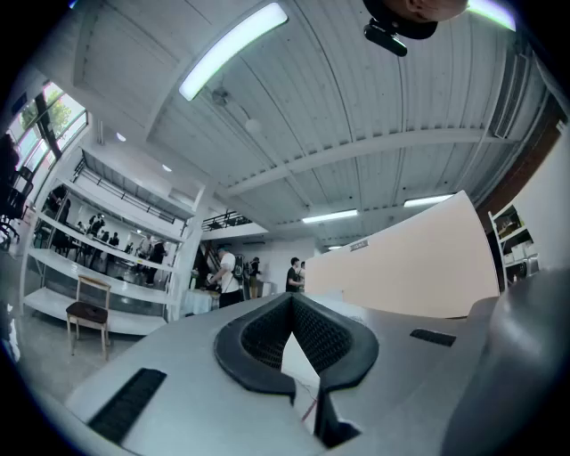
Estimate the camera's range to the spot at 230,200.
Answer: Somewhere near 2.95 m.
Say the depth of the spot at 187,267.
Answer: The camera is 1.85 m from the spot at 187,267.
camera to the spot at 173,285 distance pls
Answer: Around 1.62 m.
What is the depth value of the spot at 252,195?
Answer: It's 3.05 m away.
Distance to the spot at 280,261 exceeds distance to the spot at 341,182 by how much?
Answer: The gap is 2.57 m.
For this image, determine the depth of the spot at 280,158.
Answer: Roughly 2.02 m.
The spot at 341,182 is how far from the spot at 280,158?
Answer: I get 1.22 m.
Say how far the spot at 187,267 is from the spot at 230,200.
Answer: Roughly 1.70 m in a straight line.
